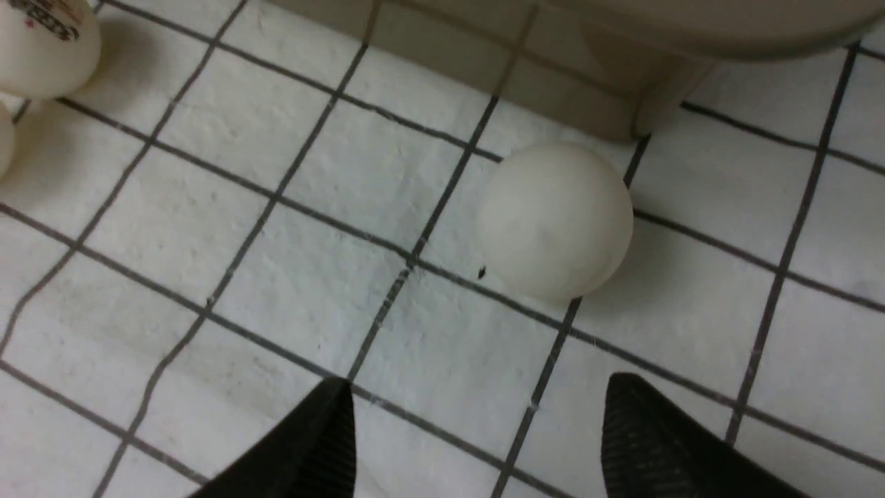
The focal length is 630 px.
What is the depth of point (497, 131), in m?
0.197
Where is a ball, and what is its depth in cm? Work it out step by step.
Pixel: (554, 220)
Opposite edges: (529, 295), (581, 147)
Apparent size = √((581 − 529)² + (295 − 147)²) = 157 px
Real size ≈ 3.9 cm
Distance = focal length × real size / apparent size = 630 × 3.9 / 157 = 15.6 cm
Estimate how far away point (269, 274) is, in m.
0.185
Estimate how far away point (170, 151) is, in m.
0.201
